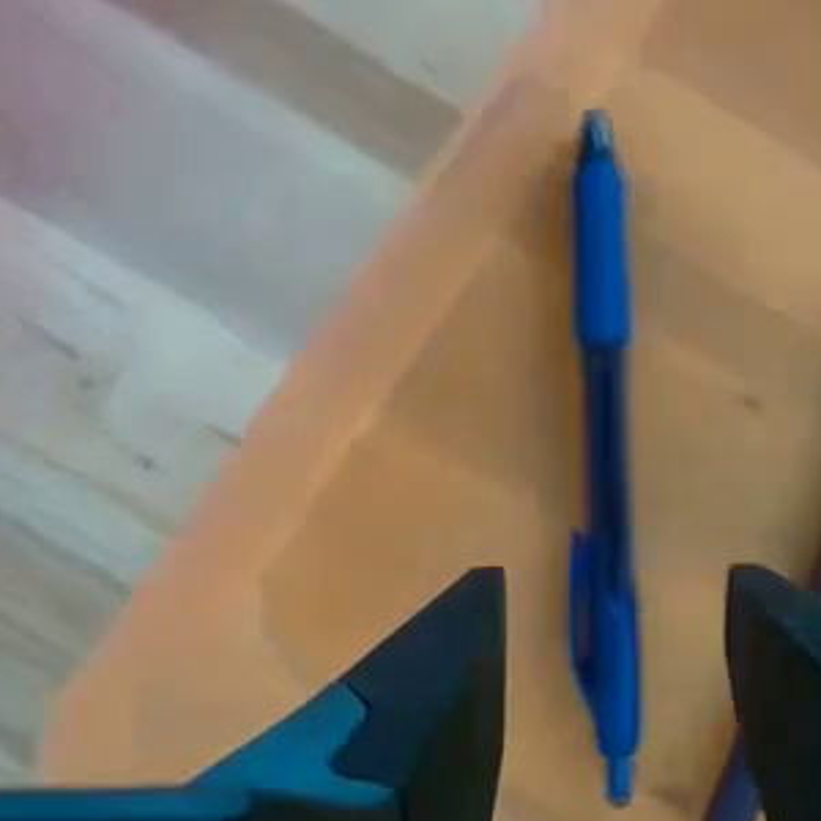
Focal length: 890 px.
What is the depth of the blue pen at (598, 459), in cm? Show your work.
Real span ≈ 14.5 cm
Edges: (589, 113), (608, 797)
Apparent span = √((608 - 589)² + (797 - 113)²) = 684 px
Depth = focal length × real span / apparent span = 890 × 14.5 / 684 = 18.9 cm
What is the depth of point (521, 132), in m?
0.180
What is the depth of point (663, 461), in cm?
19.0
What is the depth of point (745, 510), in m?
0.192
